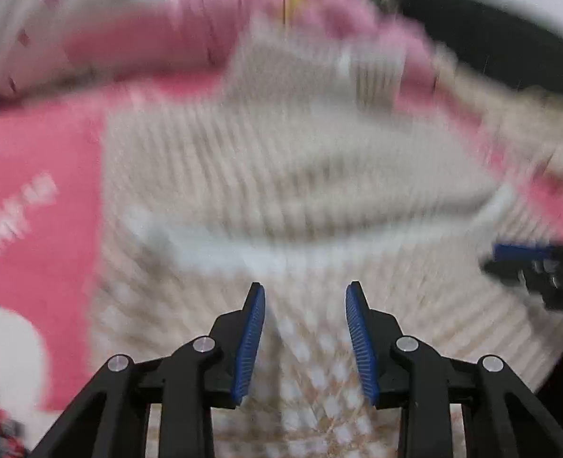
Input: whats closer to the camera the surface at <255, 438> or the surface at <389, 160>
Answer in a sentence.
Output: Of the surface at <389, 160> and the surface at <255, 438>, the one nearer the lens is the surface at <255, 438>.
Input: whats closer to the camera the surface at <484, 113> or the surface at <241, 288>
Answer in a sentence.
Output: Of the surface at <241, 288> and the surface at <484, 113>, the one nearer the lens is the surface at <241, 288>.
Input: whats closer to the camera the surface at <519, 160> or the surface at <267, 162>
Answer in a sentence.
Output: Of the surface at <267, 162> and the surface at <519, 160>, the one nearer the lens is the surface at <267, 162>.
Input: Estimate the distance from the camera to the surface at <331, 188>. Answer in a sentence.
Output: The z-distance from the camera to the surface at <331, 188> is 21.1cm.
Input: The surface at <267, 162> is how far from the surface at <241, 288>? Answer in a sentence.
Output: The straight-line distance between the surface at <241, 288> and the surface at <267, 162> is 10.2cm.
